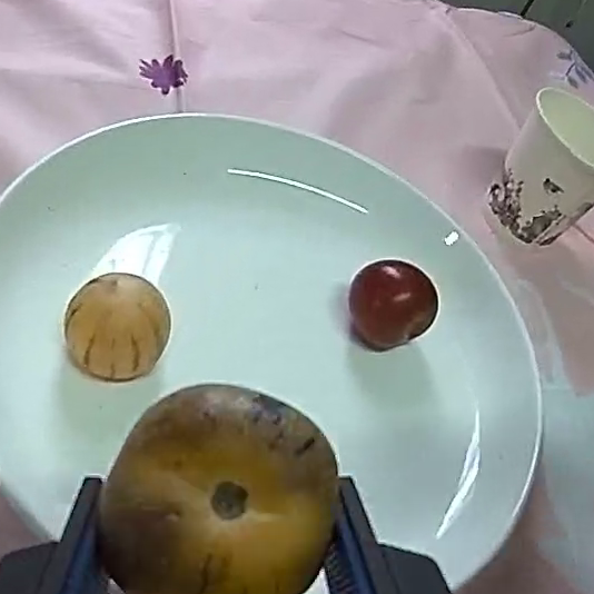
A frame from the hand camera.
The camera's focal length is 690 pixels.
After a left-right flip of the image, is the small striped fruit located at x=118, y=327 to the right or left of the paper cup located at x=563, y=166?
Right.
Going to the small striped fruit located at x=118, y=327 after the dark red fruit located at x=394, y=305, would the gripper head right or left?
Left.
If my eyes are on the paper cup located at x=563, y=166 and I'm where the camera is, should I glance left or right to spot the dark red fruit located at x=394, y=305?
Left.
